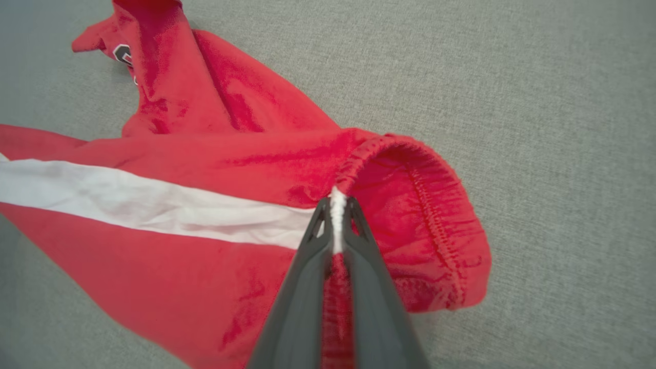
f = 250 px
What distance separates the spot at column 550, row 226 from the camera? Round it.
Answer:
The depth is 13 cm.
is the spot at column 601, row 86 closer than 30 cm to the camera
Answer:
Yes.
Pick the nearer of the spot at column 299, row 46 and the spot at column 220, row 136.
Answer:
It looks like the spot at column 220, row 136 is nearer.
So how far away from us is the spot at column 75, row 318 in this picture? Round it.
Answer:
I'd say 17 cm.
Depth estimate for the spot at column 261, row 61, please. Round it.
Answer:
Its depth is about 19 cm.
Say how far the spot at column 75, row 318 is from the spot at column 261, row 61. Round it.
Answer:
Estimated: 23 cm.
